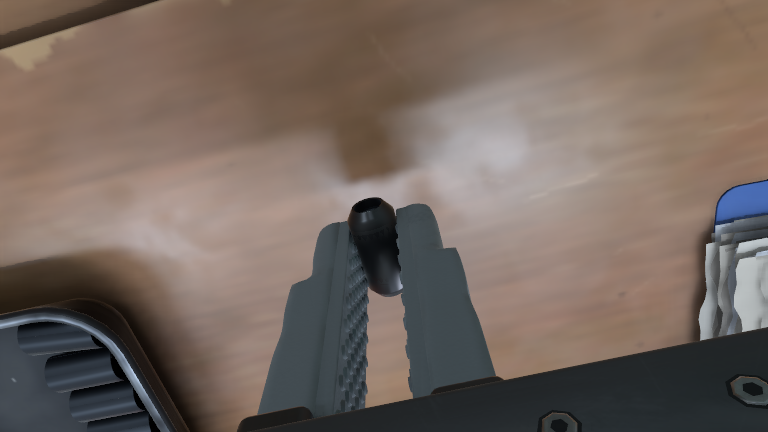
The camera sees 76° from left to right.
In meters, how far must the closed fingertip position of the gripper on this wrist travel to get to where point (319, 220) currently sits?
0.05

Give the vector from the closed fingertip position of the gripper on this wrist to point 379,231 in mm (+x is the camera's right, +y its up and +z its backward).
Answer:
(0, 4, 16)

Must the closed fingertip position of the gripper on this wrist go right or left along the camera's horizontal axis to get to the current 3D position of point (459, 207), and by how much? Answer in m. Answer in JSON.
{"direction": "right", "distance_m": 0.030}

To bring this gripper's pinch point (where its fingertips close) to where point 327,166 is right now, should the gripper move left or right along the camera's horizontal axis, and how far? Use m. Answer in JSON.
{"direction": "left", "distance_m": 0.020}

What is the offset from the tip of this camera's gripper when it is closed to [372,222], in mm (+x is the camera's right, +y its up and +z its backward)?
(-2, 6, 17)

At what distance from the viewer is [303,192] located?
0.19 m

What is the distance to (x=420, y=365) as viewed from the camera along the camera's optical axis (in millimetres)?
88

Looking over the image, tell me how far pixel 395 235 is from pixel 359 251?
11 mm

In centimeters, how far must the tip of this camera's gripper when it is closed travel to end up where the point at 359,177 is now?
3.9

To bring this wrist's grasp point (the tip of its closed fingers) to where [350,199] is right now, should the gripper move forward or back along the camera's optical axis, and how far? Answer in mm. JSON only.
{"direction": "forward", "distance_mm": 35}

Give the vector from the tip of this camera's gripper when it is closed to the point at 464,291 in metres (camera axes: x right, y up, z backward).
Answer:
(0.018, -0.008, 0.049)

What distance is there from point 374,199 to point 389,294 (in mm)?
28

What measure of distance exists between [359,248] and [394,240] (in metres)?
0.01

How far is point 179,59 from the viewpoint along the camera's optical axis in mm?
164

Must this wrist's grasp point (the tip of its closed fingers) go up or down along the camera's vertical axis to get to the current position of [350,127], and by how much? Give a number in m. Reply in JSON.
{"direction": "up", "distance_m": 0.039}

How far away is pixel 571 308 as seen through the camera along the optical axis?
212 mm

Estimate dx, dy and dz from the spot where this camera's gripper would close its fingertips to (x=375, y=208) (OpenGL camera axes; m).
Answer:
(-0.002, 0.010, 0.007)

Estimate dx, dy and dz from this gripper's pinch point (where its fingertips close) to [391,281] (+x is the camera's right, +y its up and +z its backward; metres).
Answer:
(0.003, -0.011, 0.009)

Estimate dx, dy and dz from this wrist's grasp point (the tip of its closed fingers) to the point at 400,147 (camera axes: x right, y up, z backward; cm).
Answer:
(0.7, 3.3, -2.6)

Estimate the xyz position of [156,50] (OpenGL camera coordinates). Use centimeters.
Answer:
(-7.5, 5.4, -16.3)
